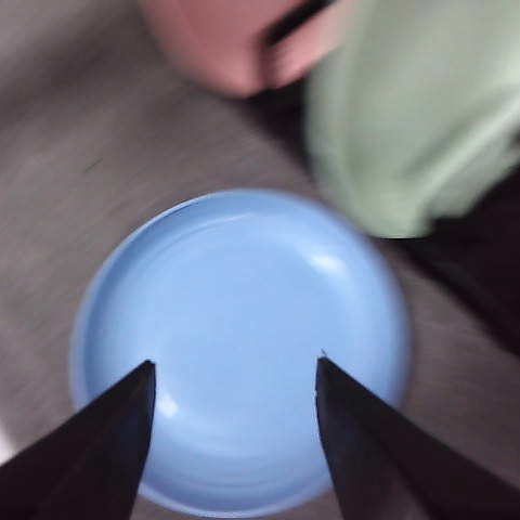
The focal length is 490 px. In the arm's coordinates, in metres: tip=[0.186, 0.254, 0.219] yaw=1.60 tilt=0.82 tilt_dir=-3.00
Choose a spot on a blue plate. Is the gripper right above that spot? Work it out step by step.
Blue plate: at (242, 284)
Spot straight below the gripper: (267, 445)
Gap right in the picture ≈ -0.015 m
Gap up in the picture ≈ 0.101 m
Picture right, in the arm's axes = (cos(yaw), sin(yaw)) = (cos(1.60), sin(1.60)) = (-0.029, 1.000)
Picture up, in the arm's axes = (-sin(yaw), cos(yaw)) = (-1.000, -0.029)
Move = gap right * picture right + gap up * picture up = -0.015 * (-0.029, 1.000) + 0.101 * (-1.000, -0.029) = (-0.101, -0.018) m
Goal = tip + move = (0.186, 0.254) + (-0.101, -0.018) = (0.085, 0.236) m
Length of the move = sqrt((-0.101)^2 + (-0.018)^2) = 0.103 m
Lined up (within 0.02 m)? 0.103 >= 0.02, so no
